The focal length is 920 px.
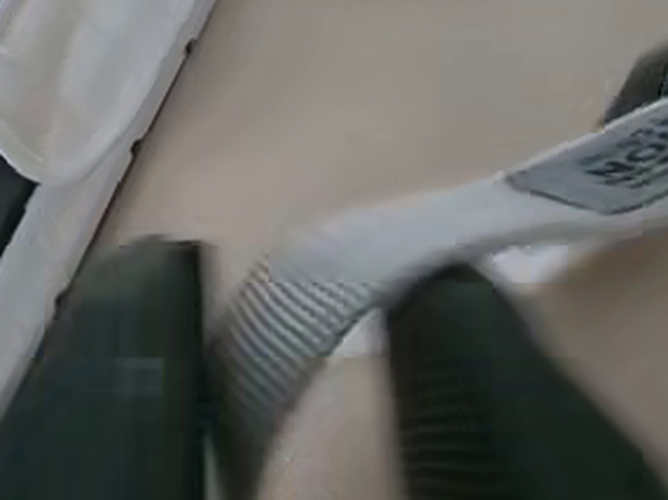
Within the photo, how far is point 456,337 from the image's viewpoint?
2.93 inches

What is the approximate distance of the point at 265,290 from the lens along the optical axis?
0.08 metres

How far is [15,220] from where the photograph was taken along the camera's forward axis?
25.6cm

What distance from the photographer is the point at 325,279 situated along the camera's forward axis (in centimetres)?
8.0

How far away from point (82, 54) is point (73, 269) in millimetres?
64

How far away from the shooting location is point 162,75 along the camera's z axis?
26.2 centimetres

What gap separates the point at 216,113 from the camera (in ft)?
0.79

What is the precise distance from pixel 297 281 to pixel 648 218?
0.04m

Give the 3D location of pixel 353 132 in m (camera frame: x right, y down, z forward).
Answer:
(0.004, -0.025, 0.198)

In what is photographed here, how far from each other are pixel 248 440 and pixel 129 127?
204mm

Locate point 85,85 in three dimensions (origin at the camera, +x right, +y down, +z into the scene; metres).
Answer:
(-0.071, -0.046, 0.251)

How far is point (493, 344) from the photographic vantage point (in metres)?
0.07

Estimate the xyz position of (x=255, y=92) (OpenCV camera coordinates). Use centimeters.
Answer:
(-2.0, -4.0, 23.1)

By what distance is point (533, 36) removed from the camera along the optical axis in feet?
0.56

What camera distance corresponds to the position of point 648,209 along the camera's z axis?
10.5 cm
